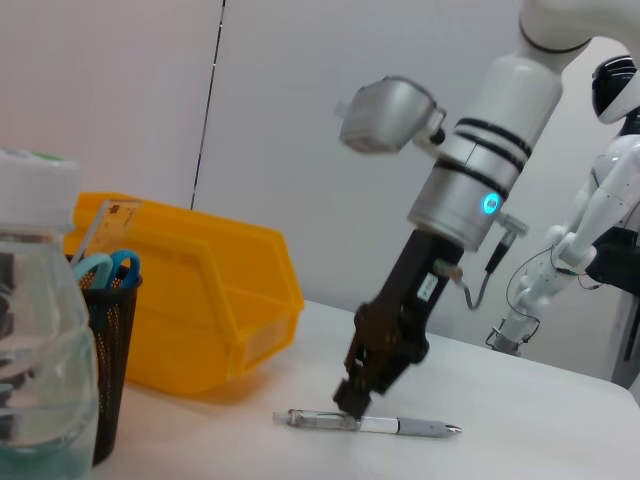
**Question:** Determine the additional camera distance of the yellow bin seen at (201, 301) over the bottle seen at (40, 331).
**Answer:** about 10 inches

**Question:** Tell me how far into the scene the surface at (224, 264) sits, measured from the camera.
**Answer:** about 22 inches

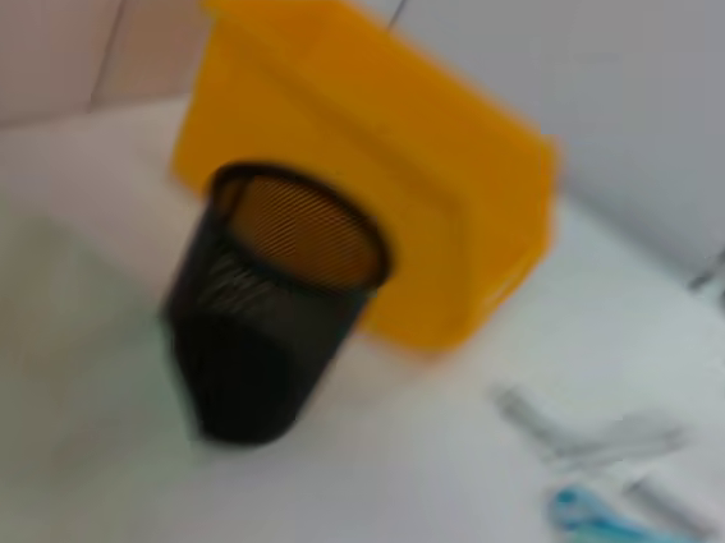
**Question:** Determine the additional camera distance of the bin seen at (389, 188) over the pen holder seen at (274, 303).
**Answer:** about 4 inches

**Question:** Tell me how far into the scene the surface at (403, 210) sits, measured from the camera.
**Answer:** about 16 inches

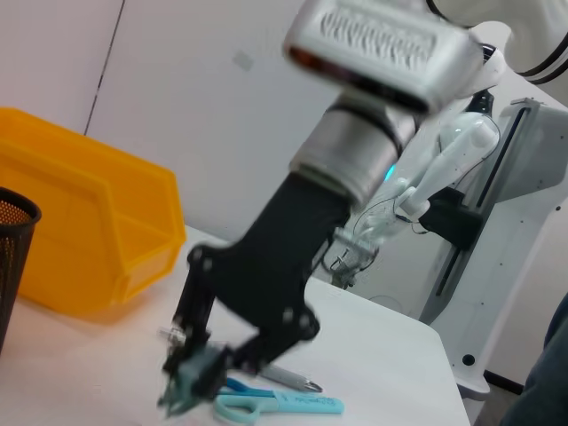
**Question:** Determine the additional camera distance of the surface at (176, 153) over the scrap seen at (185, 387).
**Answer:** about 21 inches

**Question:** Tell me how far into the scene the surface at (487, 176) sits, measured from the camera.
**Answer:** about 79 inches

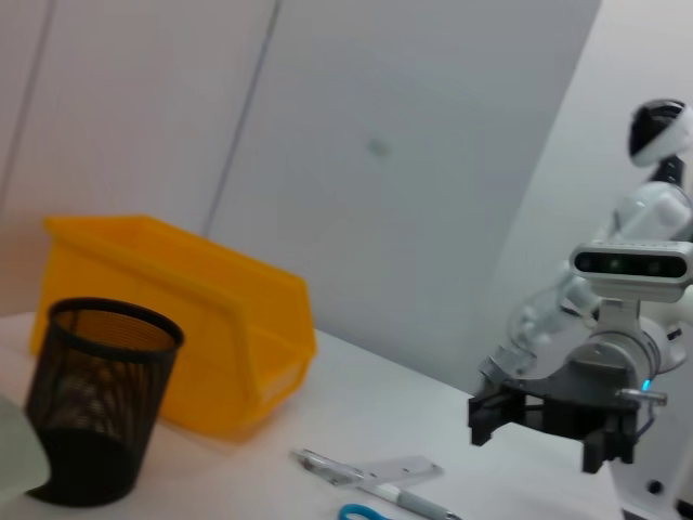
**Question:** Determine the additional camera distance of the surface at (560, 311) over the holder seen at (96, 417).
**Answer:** about 64 inches

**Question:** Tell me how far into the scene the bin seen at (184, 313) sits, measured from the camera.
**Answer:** about 20 inches

